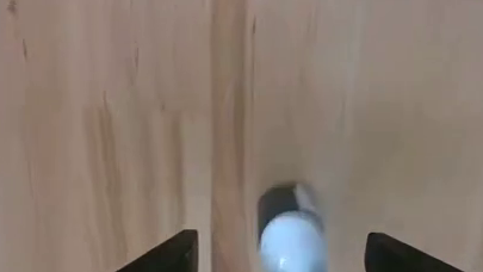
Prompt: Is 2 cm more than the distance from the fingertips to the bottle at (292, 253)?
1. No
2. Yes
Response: 2

